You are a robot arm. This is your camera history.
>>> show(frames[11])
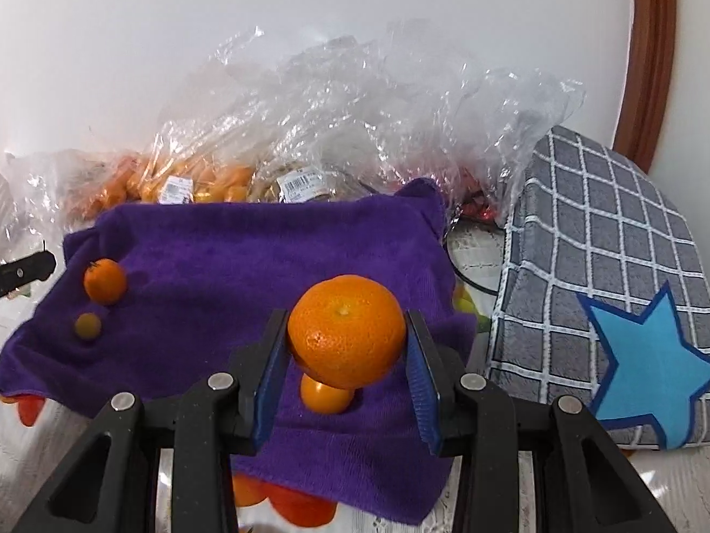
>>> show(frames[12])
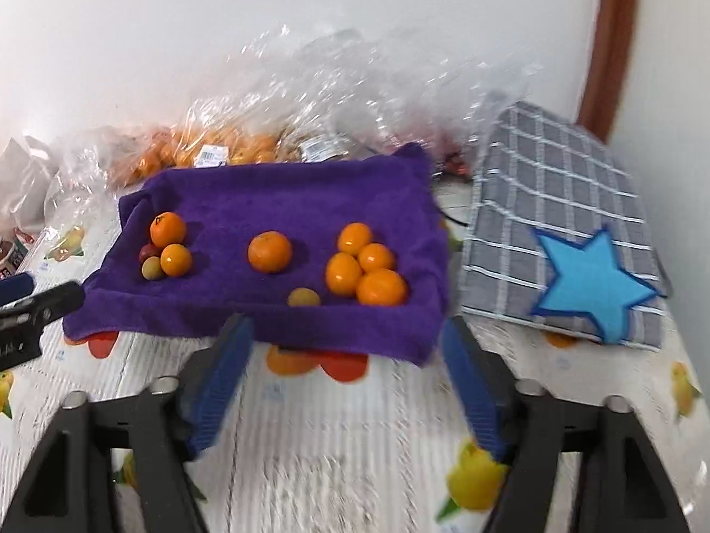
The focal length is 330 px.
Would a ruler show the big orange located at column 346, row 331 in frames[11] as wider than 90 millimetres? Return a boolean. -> false
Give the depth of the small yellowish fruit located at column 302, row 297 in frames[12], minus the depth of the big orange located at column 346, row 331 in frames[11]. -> 174 millimetres
